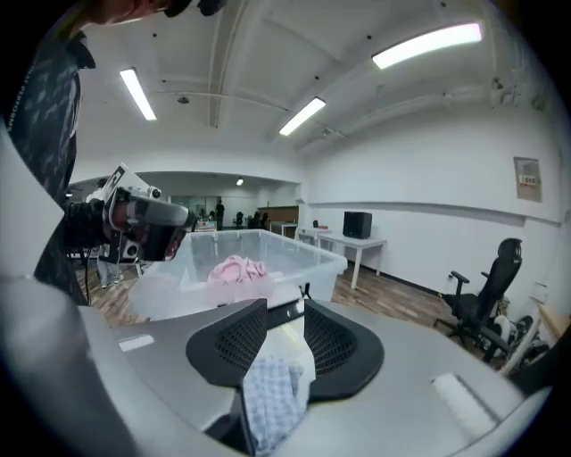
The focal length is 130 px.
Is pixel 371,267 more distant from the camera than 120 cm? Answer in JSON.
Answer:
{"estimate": true}
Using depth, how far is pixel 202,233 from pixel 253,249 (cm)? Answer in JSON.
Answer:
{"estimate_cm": 30.0}
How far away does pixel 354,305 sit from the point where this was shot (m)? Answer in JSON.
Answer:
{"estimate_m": 1.535}
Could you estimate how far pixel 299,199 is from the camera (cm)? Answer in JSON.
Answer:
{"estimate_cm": 434.9}
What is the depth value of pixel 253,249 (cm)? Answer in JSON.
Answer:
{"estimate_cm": 78.7}
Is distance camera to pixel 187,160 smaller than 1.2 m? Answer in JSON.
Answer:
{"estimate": false}
